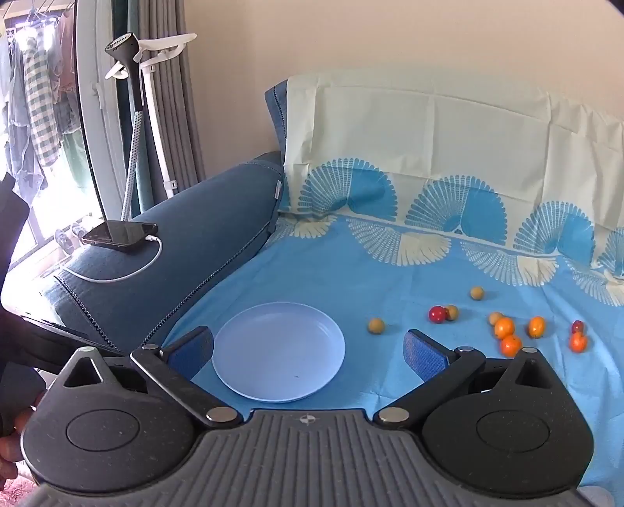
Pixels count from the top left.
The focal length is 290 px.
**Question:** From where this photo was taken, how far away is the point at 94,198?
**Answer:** 95.7cm

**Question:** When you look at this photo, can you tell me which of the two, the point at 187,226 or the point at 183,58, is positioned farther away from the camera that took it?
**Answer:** the point at 183,58

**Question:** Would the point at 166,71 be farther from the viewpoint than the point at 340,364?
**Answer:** yes

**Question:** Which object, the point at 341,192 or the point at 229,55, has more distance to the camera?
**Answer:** the point at 229,55

